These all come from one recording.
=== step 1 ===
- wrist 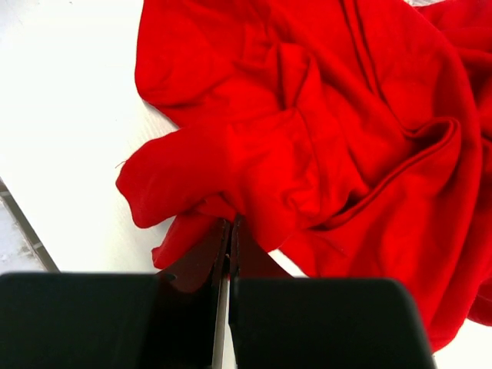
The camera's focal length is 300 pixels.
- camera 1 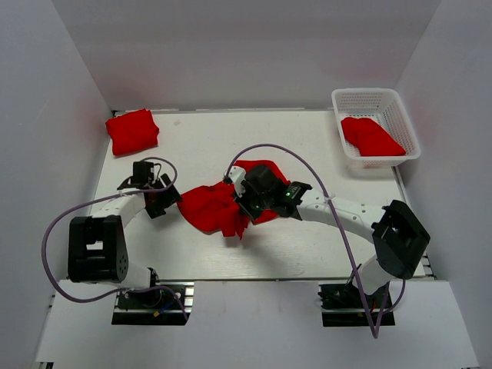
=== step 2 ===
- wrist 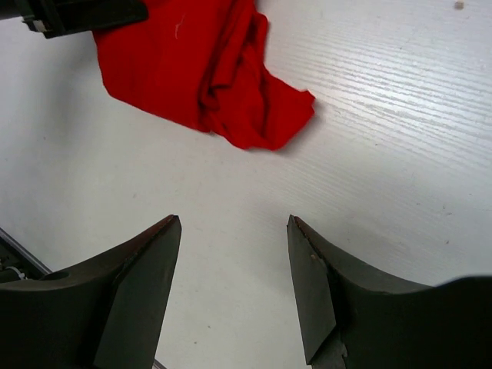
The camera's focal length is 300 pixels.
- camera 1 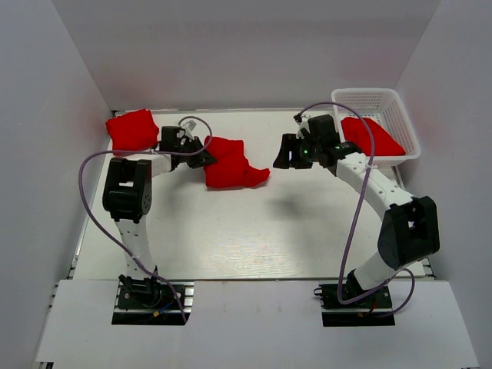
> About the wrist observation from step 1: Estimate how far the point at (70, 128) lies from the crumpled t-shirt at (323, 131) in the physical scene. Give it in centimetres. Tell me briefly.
The distance from the crumpled t-shirt at (323, 131) to the point at (70, 128) is 20.5 centimeters.
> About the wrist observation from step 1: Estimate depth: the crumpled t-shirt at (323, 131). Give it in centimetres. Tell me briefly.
From where the picture was taken, the crumpled t-shirt at (323, 131) is about 21.0 centimeters away.
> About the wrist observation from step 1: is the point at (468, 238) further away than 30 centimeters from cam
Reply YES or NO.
NO
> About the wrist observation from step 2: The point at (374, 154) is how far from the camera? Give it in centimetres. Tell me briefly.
Looking through the camera, the point at (374, 154) is about 25.8 centimeters away.
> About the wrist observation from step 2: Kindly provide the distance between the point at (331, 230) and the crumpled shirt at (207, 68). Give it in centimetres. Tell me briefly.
The point at (331, 230) and the crumpled shirt at (207, 68) are 18.6 centimeters apart.
